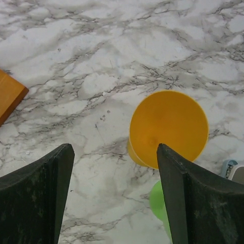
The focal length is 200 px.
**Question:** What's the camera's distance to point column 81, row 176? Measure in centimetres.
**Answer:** 35.1 cm

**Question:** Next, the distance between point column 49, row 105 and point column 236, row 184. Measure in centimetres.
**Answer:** 35.9 cm

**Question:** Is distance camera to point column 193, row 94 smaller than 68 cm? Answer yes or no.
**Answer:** yes

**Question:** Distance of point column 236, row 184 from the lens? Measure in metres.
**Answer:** 0.074 m

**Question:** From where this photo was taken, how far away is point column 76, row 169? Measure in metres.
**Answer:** 0.353 m

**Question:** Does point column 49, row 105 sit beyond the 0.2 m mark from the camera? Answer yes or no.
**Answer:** yes

